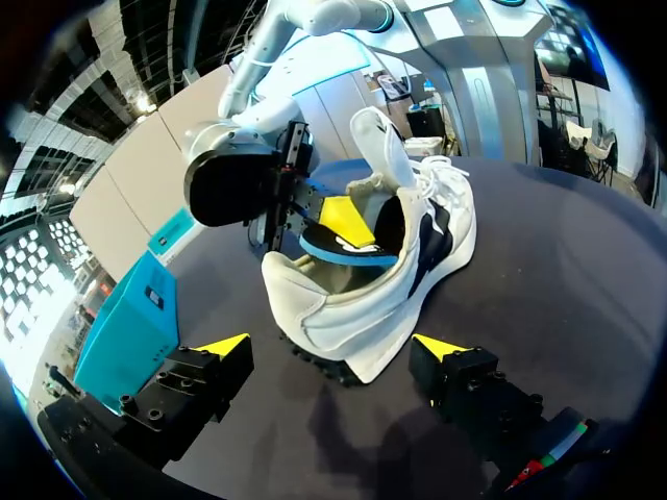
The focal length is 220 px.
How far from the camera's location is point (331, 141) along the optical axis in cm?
238.3

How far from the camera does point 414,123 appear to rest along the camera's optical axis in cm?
210.9

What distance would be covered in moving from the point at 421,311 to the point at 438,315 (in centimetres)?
1.7

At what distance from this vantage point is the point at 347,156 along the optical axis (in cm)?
258.5

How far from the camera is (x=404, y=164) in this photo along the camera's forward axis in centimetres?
14.6

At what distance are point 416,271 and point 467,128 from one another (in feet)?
2.351

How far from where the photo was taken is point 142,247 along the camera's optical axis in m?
1.657

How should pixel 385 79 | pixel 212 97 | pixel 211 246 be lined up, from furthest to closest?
1. pixel 385 79
2. pixel 212 97
3. pixel 211 246

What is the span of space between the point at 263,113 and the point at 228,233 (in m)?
0.462

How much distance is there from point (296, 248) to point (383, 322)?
252mm

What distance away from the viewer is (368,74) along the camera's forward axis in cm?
230.5

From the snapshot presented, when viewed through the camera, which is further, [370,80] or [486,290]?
[370,80]

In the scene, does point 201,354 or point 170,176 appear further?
point 170,176

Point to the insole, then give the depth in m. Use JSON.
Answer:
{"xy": [349, 249], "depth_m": 0.137}

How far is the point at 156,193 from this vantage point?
5.115 feet

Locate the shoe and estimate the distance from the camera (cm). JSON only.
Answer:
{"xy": [396, 282], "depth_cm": 13.8}

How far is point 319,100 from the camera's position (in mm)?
2092

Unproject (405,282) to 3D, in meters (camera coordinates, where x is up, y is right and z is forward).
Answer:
(-0.019, 0.051, 0.145)

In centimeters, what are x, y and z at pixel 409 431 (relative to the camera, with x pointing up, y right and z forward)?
(-13.1, 5.7, 11.7)
